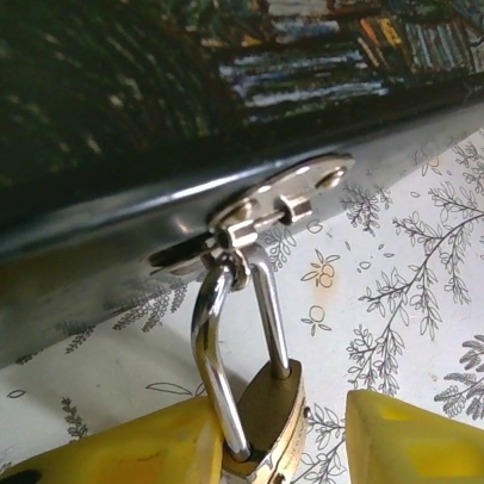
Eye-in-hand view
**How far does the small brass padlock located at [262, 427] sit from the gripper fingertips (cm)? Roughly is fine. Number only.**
1

